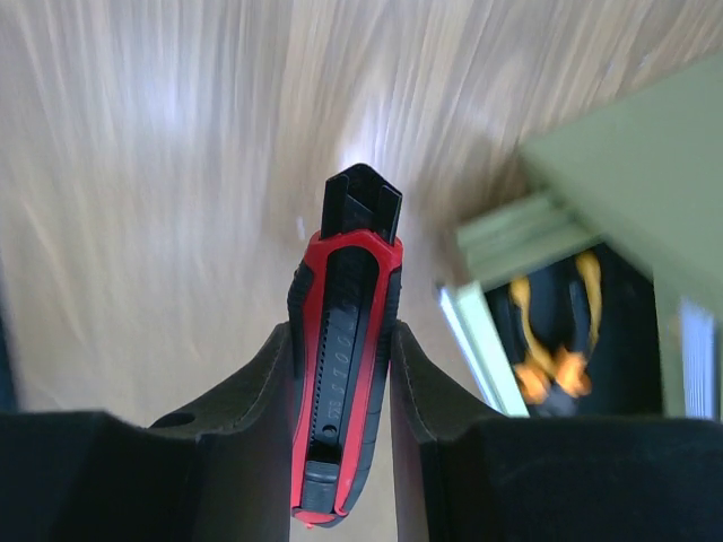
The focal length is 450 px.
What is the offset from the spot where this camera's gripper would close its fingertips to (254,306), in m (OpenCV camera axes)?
(-0.064, 0.001, 0.133)

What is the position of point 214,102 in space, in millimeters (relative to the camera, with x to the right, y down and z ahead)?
(-74, -84, 216)

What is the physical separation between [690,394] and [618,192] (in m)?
0.083

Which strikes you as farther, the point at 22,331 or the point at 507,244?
the point at 22,331

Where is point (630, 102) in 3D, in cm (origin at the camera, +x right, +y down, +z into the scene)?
(14.3, -9.2, 23.5)

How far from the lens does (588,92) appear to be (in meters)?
0.232

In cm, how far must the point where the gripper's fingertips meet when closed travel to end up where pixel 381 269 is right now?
3.5

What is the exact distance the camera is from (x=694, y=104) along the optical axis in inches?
8.19

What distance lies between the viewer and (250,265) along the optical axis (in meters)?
0.266

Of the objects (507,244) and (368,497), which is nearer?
(507,244)

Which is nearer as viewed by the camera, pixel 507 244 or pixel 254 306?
pixel 507 244

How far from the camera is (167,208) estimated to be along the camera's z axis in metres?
0.242

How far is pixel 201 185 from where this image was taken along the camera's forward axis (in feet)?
0.778

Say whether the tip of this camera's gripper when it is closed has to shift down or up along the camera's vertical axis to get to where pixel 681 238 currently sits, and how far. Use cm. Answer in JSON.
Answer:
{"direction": "up", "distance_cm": 3.1}

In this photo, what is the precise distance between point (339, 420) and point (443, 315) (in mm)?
177

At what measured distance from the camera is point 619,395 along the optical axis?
33.1 centimetres

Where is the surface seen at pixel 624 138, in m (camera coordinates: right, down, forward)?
(0.124, -0.065, 0.210)

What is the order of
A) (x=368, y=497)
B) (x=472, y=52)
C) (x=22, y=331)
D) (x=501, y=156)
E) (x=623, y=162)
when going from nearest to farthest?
(x=623, y=162), (x=472, y=52), (x=501, y=156), (x=22, y=331), (x=368, y=497)

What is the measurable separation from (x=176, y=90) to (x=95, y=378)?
8.08 inches

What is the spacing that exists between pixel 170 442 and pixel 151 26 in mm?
214

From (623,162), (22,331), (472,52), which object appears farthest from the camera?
(22,331)

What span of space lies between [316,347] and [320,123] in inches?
5.42

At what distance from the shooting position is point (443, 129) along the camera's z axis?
0.235 meters

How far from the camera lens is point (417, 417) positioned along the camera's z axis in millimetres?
72

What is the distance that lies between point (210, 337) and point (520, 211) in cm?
20.6

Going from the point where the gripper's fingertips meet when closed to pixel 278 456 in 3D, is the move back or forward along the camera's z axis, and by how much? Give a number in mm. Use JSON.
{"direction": "back", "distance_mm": 62}

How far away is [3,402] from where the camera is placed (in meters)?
0.296
